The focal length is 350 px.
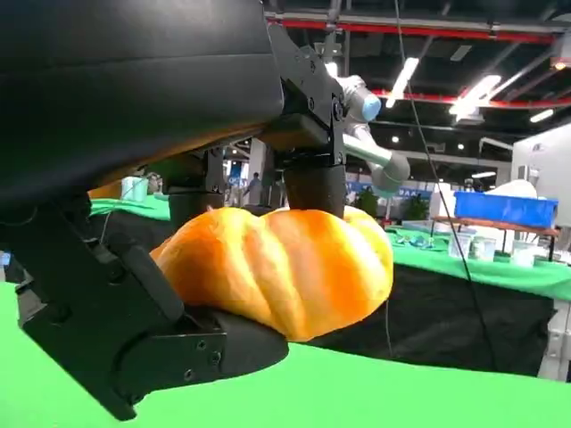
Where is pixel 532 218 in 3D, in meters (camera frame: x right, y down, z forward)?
(0.582, 0.006, 0.838)

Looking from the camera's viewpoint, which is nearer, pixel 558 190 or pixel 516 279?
pixel 516 279

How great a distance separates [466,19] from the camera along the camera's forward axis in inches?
125.60

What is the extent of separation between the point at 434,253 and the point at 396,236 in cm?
19.8

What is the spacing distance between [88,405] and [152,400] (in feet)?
0.148

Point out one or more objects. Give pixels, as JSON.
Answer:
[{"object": "bread", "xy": [285, 263]}]

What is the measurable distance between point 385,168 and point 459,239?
2.217ft

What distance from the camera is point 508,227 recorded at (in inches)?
33.30

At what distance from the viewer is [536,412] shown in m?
0.320

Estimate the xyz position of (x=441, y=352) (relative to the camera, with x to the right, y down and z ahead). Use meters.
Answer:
(0.340, 0.311, 0.787)

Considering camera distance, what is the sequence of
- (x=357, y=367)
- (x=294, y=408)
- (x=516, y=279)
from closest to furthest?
(x=294, y=408)
(x=357, y=367)
(x=516, y=279)

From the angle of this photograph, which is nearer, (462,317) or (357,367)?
(357,367)

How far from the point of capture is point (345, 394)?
0.320m

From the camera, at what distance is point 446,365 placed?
784 mm

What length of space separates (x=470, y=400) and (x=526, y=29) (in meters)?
3.859

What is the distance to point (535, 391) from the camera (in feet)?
1.178

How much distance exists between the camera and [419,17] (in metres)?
3.249

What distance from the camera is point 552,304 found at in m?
0.740
